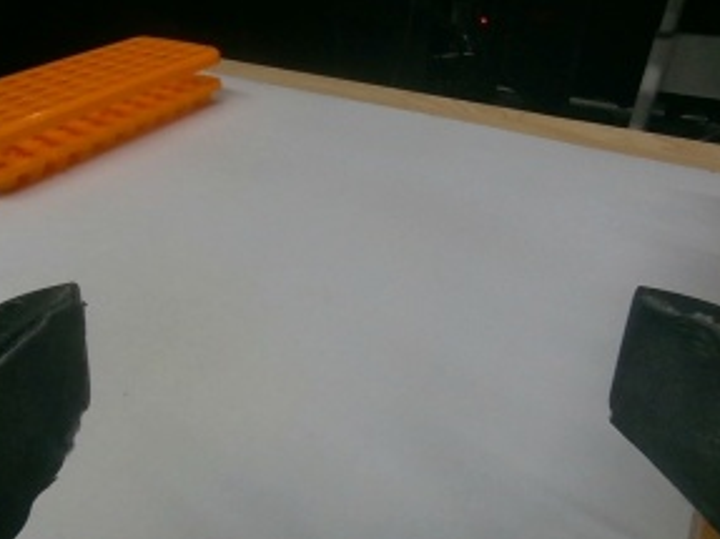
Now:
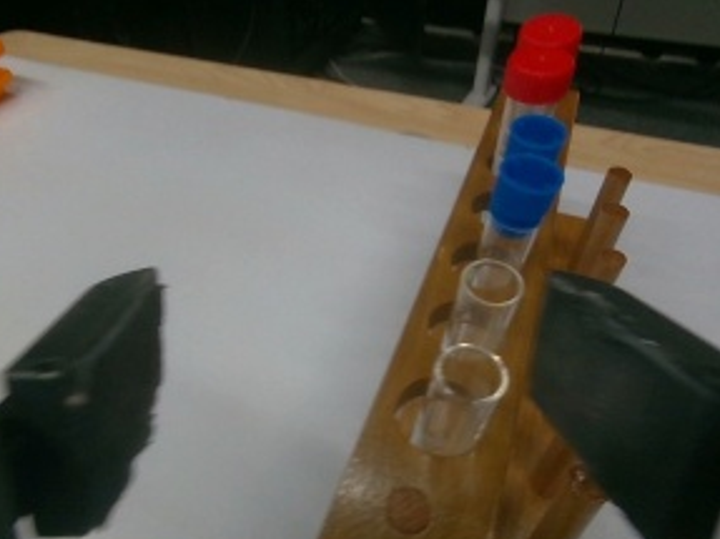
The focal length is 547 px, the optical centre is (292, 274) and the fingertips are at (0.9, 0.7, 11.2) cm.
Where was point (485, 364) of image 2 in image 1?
out of view
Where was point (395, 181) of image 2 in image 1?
[638, 199]
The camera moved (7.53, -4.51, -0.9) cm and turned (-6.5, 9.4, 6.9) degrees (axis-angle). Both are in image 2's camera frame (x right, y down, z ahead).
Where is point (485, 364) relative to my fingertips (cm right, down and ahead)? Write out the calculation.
Match in image 1: out of view, so can't triangulate
Depth ≈ 12.5 cm
Right of the camera = (x - centre x) * depth / focal length = (485 - 292) * 12.5 / 547 = 4.4 cm
Down from the camera = (y - centre y) * depth / focal length = (364 - 274) * 12.5 / 547 = 2.1 cm
Offset = (right, down, depth) - fingertips = (4.4, 2.1, 12.5) - (0.9, 0.7, 11.2) = (3.5, 1.4, 1.3) cm
Would the fingertips close on that exact spot? maybe
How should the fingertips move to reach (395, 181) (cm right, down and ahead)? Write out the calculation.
Match in image 1: (638, 199)
Lens distortion: small
Without the rotation = (638, 199) rotated by (6.5, -9.4, -6.9) degrees = (516, 110)
Disparity in x = 516 - 395 = 121 px
Pixels from centre = 516 - 292 = 224 px
Depth = (focal length * move right - pixels from centre * move ahead) / disparity = (547 * 7.53 - 224 * (-0.9)) / 121 = (4118.91 - (-201.6)) / 121 = 4320.51 / 121 = 35.7 cm
Right of the camera = (x - centre x) * depth / focal length = (395 - 292) * 35.7 / 547 = 6.7 cm
Down from the camera = (y - centre y) * depth / focal length = (181 - 274) * 35.7 / 547 = -6.1 cm
Offset = (right, down, depth) - fingertips = (6.7, -6.1, 35.7) - (0.9, 0.7, 11.2) = (5.8, -6.8, 24.5) cm
Would the fingertips close on that exact spot? no
